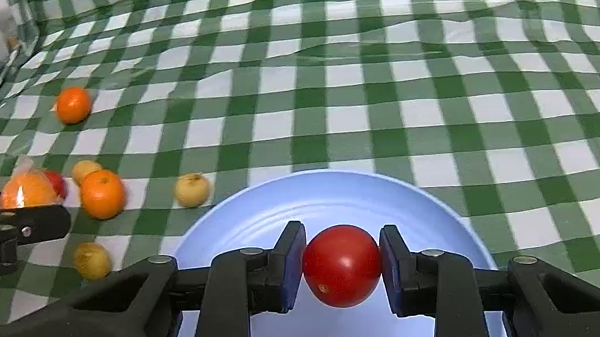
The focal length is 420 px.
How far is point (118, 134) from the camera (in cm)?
35.5
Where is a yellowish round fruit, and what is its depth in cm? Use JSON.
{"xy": [193, 188], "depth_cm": 28.9}
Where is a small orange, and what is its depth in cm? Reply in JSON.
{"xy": [102, 193], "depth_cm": 28.0}
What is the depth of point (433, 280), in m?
0.10
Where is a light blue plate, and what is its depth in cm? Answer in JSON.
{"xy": [320, 198], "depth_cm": 28.0}
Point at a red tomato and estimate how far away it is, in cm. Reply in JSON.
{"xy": [341, 261], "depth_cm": 12.8}
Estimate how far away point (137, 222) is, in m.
0.29
